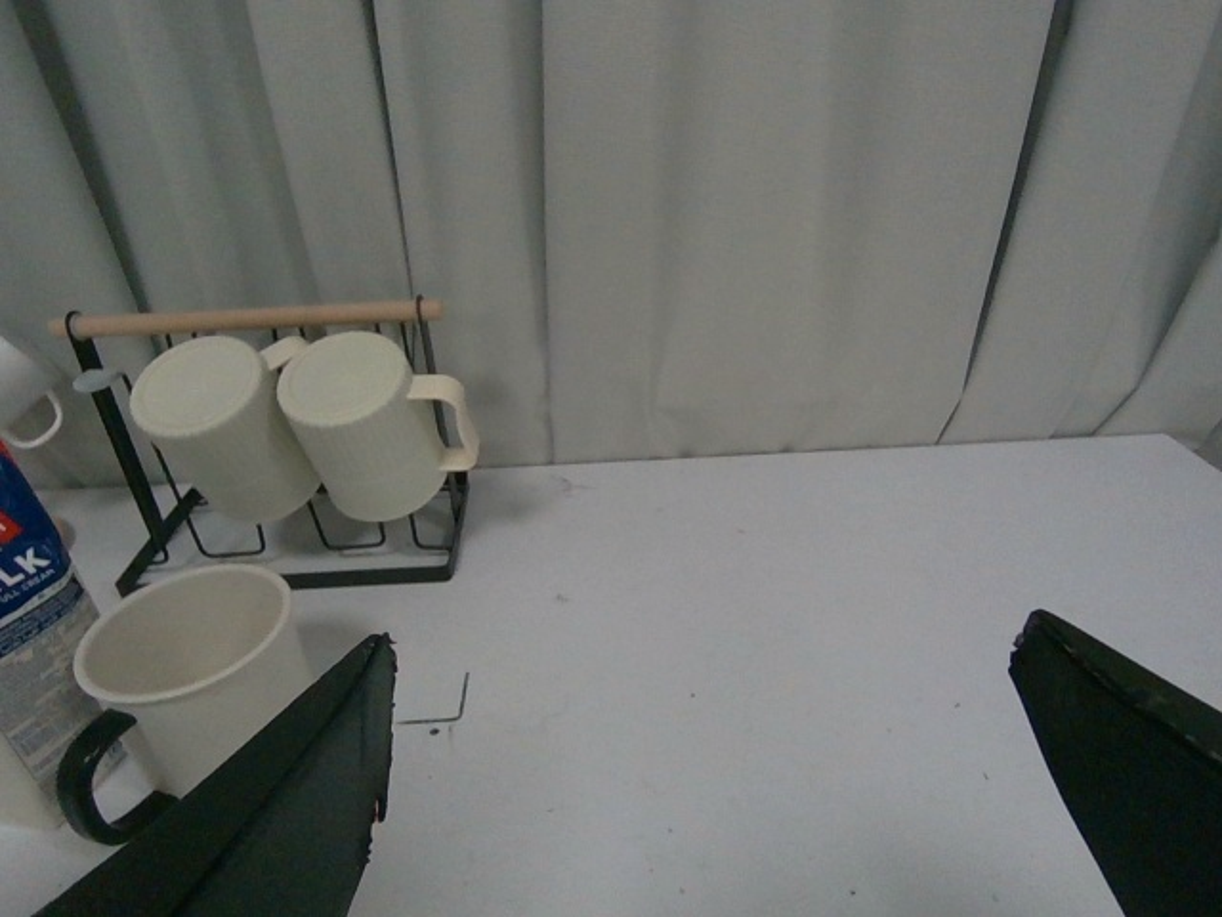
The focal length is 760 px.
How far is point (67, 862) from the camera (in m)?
0.35
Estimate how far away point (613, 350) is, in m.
0.58
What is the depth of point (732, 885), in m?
0.33
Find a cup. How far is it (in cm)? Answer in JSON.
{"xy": [354, 402], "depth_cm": 42.2}
